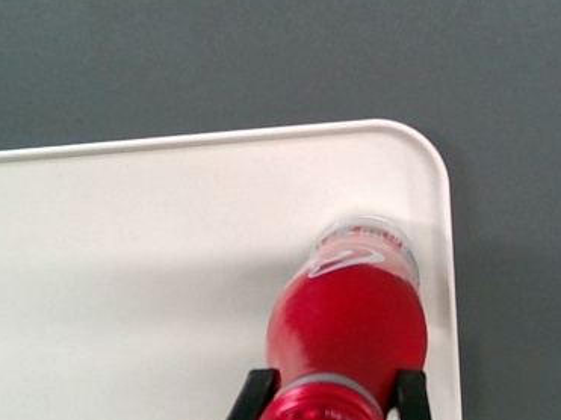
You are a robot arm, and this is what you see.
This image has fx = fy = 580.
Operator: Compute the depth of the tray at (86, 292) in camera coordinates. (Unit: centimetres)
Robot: Approximately 32 cm.
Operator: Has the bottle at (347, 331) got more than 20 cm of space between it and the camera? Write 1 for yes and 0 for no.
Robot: 0
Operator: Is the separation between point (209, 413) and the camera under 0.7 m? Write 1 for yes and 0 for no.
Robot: 1
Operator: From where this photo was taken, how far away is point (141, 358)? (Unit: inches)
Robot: Its depth is about 13 in.
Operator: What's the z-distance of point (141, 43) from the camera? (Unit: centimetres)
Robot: Approximately 29 cm.
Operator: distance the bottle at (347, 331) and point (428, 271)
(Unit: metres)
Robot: 0.15 m
